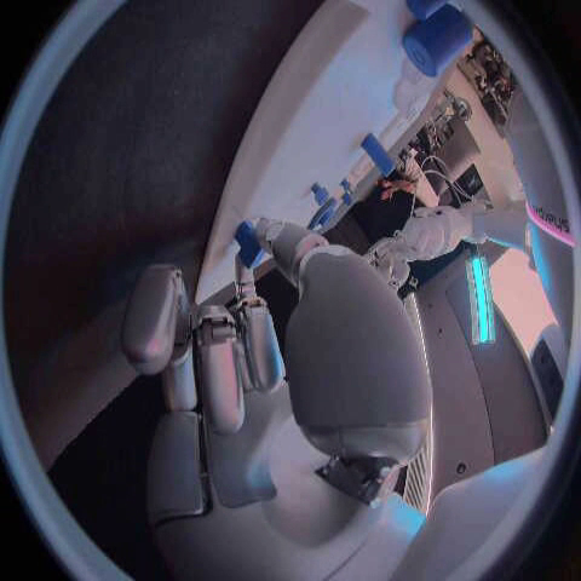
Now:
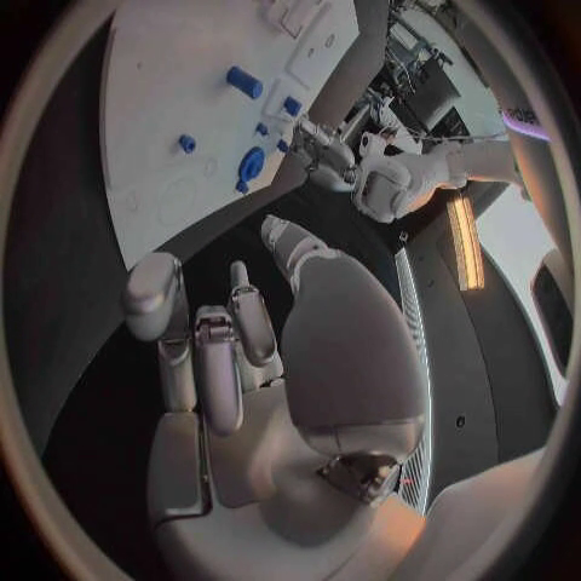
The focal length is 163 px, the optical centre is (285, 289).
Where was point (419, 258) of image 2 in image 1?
[428, 305]
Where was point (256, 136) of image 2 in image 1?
[339, 189]
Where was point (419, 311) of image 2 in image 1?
[426, 358]
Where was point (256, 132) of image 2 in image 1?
[340, 186]
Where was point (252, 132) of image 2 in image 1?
[337, 185]
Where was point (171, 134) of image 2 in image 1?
[308, 178]
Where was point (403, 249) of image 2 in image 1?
[413, 295]
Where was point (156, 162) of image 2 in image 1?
[283, 202]
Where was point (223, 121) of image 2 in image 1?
[334, 175]
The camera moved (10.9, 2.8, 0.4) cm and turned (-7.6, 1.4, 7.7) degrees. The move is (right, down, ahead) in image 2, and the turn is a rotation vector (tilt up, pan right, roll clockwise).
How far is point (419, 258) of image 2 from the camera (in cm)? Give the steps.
Same point in image 1: (428, 305)
Lens distortion: too large to triangulate
Depth ≈ 203.7 cm
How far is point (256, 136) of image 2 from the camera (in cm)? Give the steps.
Same point in image 1: (339, 189)
Lens distortion: too large to triangulate
Depth ≈ 22.6 cm
